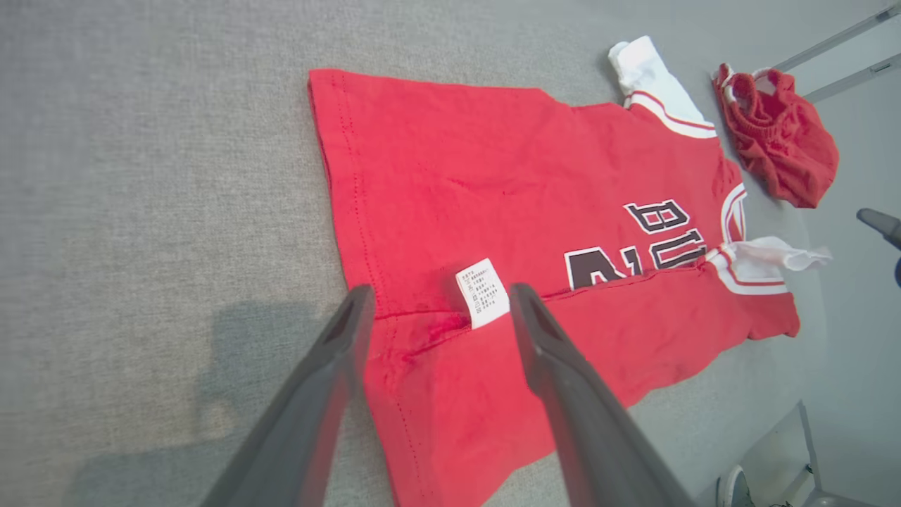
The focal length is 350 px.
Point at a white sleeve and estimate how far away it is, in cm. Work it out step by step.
Location: (652, 89)
Endpoints: (616, 44), (683, 135)
Apparent size = √((683 − 616)² + (135 − 44)²) = 113 px
Real size ≈ 10.6 cm
Distance from the camera = focal length × real size / apparent size = 350 × 10.6 / 113 = 32.8 cm
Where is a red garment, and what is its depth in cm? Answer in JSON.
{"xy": [786, 146], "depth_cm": 38.8}
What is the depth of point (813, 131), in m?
0.408
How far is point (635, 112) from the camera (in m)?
0.290
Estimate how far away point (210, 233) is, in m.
0.148
